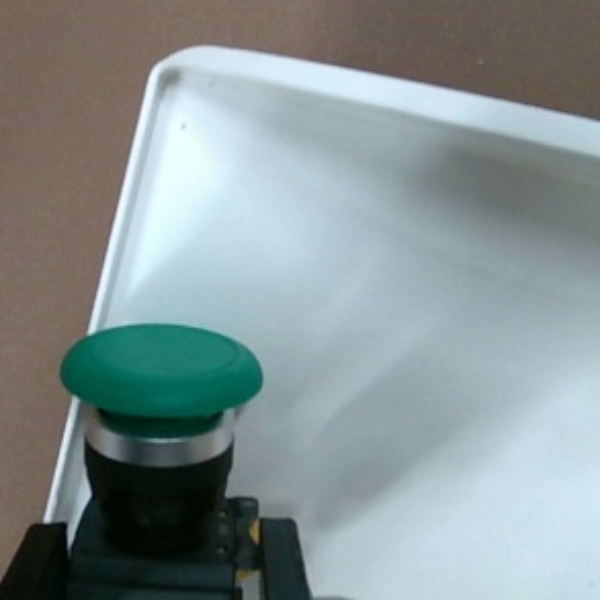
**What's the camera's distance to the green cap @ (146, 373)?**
In camera coordinates, the green cap @ (146, 373) has a depth of 147 millimeters.

